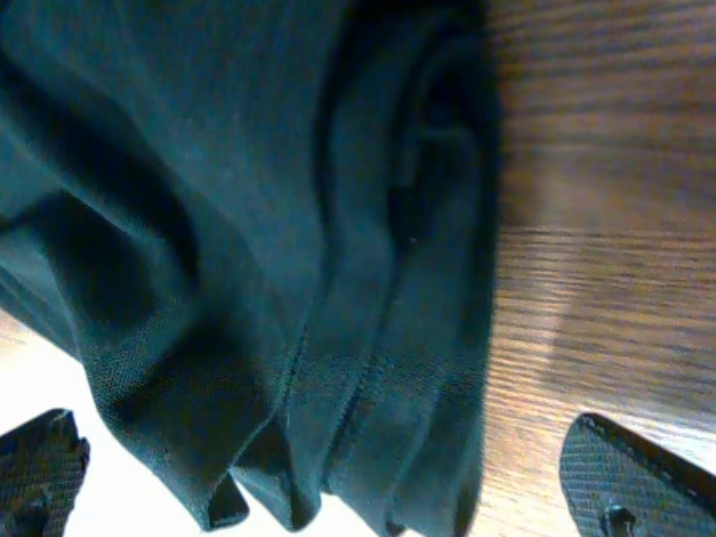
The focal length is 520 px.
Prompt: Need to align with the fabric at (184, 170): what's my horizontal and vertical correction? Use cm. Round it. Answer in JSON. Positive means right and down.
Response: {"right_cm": -3, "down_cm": -4}

